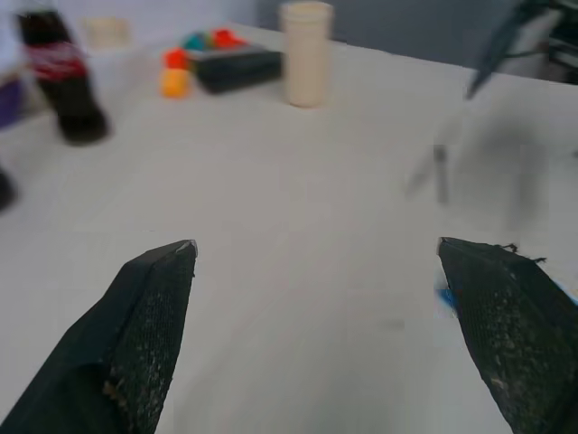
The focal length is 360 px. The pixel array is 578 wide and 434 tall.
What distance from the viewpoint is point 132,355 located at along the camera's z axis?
0.06m

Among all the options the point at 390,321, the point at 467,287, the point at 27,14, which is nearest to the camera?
the point at 467,287

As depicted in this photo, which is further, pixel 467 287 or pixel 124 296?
pixel 467 287

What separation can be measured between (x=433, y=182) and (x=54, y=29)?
0.39m

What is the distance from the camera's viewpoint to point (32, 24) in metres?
0.33

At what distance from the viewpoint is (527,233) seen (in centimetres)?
28.7

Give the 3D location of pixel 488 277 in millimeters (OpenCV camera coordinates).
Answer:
(44, 12, 78)

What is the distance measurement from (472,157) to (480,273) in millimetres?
332

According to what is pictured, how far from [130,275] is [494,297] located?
77 mm

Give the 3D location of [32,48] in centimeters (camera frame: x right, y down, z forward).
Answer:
(-24.6, -16.6, 33.6)

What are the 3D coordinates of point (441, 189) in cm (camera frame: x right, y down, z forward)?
(14.1, -2.9, 33.0)

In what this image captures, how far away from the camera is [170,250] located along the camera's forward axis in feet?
0.29

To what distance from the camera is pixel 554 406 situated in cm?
6.1

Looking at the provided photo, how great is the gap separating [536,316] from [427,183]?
0.29 m

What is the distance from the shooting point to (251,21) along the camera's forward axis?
849 mm

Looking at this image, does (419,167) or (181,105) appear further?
(181,105)

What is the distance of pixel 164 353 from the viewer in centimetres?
7.7

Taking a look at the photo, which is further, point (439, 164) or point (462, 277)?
point (439, 164)

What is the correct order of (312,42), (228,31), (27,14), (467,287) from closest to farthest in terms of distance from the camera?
(467,287) < (27,14) < (312,42) < (228,31)

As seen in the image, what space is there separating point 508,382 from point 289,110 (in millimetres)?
430

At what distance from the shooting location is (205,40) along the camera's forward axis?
59.1 cm

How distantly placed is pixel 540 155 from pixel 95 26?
57.8 cm

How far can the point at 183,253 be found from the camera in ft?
0.30
